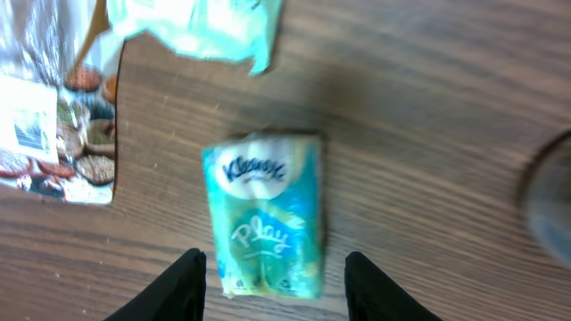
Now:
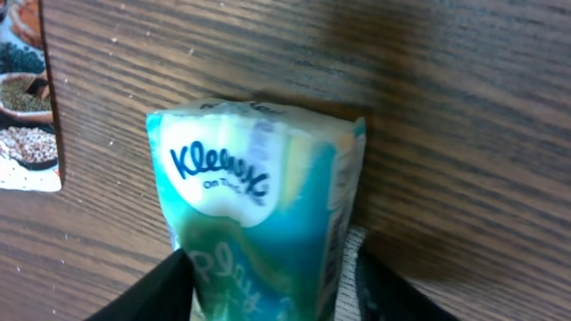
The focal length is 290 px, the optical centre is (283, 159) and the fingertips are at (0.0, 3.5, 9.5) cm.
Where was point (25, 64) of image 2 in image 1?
[104, 114]
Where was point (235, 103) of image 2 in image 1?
[257, 132]
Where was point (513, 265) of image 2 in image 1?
[413, 224]
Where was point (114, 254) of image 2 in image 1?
[148, 250]
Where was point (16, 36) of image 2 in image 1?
[102, 97]
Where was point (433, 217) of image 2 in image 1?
[363, 198]
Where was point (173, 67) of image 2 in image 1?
[204, 115]
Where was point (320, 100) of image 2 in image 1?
[296, 129]
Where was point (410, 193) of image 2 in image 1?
[350, 184]
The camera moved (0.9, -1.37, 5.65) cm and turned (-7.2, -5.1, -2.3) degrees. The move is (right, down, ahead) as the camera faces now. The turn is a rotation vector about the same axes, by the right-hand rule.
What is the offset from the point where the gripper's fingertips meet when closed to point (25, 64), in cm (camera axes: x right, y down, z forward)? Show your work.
In image 1: (104, 114)
Lens distortion: small
Without the rotation = (104, 114) rotated by (7.2, 5.1, 2.3) degrees = (136, 72)
Disparity in x = 136 − 25 = 111 px
Pixels from centre = 136 − 283 = -147 px
Depth = (focal length × move right − pixels from centre × move ahead) / disparity = (290 × 0.9 − (-147) × 5.65) / 111 = (261 − (-830.55)) / 111 = 1091.55 / 111 = 9.8 cm
Right of the camera = (x − centre x) × depth / focal length = (25 − 283) × 9.8 / 290 = -8.7 cm
Down from the camera = (y − centre y) × depth / focal length = (64 − 159) × 9.8 / 290 = -3.2 cm
From the fingertips = (right, down, depth) − fingertips = (-8.7, -3.2, 9.8) − (0.0, 3.5, 9.5) = (-8.7, -6.7, 0.3) cm
Is that point where the fingertips would close? no
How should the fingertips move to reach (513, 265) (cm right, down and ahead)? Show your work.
In image 1: (413, 224)
Lens distortion: small
Without the rotation = (413, 224) rotated by (7.2, 5.1, 2.3) degrees = (440, 194)
Disparity in x = 440 − 513 = -73 px
Pixels from centre = 440 − 283 = 157 px
Depth = (focal length × move right − pixels from centre × move ahead) / disparity = (290 × 0.9 − 157 × 5.65) / (-73) = (261 − 887.05) / (-73) = -626.05 / (-73) = 8.6 cm
Right of the camera = (x − centre x) × depth / focal length = (513 − 283) × 8.6 / 290 = 6.8 cm
Down from the camera = (y − centre y) × depth / focal length = (265 − 159) × 8.6 / 290 = 3.1 cm
From the fingertips = (right, down, depth) − fingertips = (6.8, 3.1, 8.6) − (0.0, 3.5, 9.5) = (6.8, -0.4, -0.9) cm
Is that point where the fingertips would close? no
